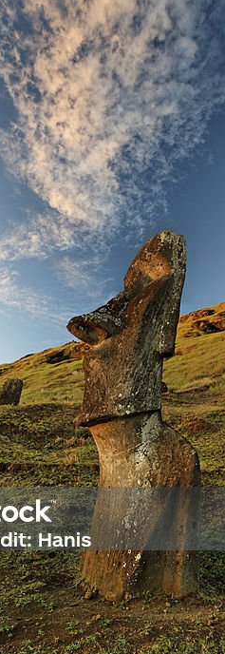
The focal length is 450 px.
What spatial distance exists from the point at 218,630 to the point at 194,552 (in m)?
1.25

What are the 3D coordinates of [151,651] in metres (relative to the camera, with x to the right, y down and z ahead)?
(0.30, 2.50, 3.33)

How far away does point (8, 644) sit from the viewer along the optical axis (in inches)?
149

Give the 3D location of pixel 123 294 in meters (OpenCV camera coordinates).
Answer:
(0.15, -0.40, 5.91)

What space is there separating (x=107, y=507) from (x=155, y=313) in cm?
242

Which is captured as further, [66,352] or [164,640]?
[66,352]

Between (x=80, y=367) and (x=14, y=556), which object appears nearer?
(x=14, y=556)

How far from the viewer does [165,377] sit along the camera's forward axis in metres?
42.8

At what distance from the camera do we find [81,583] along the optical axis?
5301 mm

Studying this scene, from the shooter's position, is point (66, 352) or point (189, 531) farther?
point (66, 352)

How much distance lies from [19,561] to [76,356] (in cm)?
6316

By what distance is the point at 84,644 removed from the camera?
359cm

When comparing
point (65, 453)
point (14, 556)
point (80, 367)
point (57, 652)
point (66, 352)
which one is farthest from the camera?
point (66, 352)

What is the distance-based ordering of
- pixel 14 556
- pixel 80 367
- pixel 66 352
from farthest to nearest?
1. pixel 66 352
2. pixel 80 367
3. pixel 14 556

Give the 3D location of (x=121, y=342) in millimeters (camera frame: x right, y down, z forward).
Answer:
(105, 207, 5462)

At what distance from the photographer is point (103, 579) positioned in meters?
5.02

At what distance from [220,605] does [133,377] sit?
8.27 ft

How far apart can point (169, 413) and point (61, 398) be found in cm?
1304

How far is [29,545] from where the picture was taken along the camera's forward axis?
7.21 meters

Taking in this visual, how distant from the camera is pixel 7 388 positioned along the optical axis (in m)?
26.7

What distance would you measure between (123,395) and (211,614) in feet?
7.68

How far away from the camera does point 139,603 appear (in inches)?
180

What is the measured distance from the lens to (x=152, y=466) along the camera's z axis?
5.24 m
